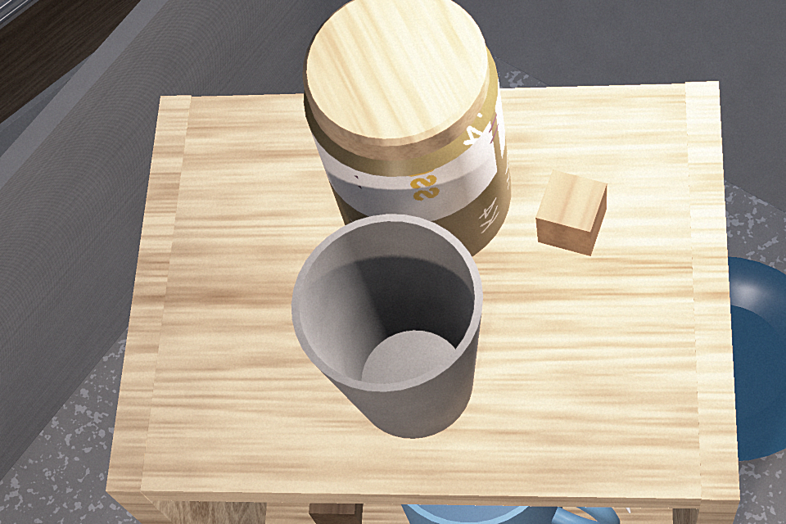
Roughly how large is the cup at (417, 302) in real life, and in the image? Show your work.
Actual span ≈ 6.9 cm
Edges: (334, 384), (468, 252)
Span in pixels = √((468 - 334)² + (384 - 252)²) = 188 px
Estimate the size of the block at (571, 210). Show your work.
Actual span ≈ 3.2 cm
Edges: (561, 248), (580, 177)
Span in pixels = √((580 - 561)² + (248 - 177)²) = 73 px
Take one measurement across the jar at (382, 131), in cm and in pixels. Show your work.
Actual span ≈ 7.3 cm
Edges: (314, 140), (502, 117)
Span in pixels = √((502 - 314)² + (140 - 117)²) = 189 px
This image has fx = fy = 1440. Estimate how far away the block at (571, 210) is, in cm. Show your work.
Distance from the camera = focal length · actual span / span in pixels = 1440 · 3.2 / 73 = 63.1 cm
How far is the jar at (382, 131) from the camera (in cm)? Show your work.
Distance from the camera = focal length · actual span / span in pixels = 1440 · 7.3 / 189 = 55.6 cm
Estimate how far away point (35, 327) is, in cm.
127.3
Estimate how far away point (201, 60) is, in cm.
127.3
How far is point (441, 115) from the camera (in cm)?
52.5
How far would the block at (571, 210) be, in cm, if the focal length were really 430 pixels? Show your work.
Distance from the camera = focal length · actual span / span in pixels = 430 · 3.2 / 73 = 18.8 cm
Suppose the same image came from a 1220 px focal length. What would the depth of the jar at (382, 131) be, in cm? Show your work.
Distance from the camera = focal length · actual span / span in pixels = 1220 · 7.3 / 189 = 47.1 cm
